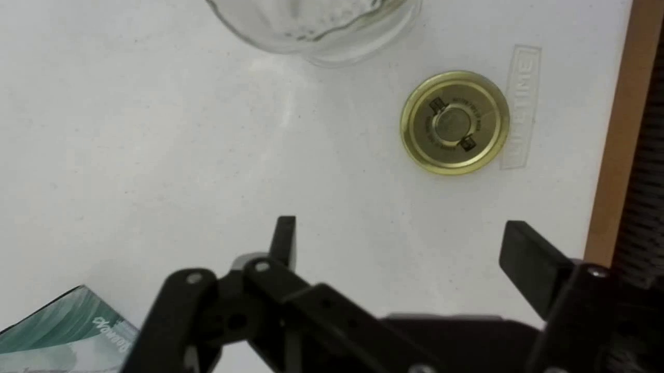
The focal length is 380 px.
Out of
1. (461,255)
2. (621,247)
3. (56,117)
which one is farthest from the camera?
(621,247)

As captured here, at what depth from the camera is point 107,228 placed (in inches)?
12.46

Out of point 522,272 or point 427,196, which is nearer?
point 522,272

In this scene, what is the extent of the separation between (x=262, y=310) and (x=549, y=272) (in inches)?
3.73

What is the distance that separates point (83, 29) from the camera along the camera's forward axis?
0.902 ft

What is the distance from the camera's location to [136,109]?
284 millimetres

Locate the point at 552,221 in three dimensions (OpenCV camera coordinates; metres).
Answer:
(0.148, 0.022, 0.255)

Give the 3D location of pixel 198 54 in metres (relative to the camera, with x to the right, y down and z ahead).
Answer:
(-0.093, -0.094, 0.266)

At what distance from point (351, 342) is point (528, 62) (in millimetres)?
220

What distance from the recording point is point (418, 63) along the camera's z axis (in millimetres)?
243

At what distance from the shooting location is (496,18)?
228 millimetres

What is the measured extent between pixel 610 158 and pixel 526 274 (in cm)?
19.6

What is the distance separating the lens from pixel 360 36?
0.797ft

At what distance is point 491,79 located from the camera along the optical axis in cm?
23.8

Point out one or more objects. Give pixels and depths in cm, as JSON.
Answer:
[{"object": "flat round yellow-green lid", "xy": [454, 123], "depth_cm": 24.3}]

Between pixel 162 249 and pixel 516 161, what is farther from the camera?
pixel 162 249

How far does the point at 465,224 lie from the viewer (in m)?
0.265

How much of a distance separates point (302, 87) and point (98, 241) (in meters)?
0.219
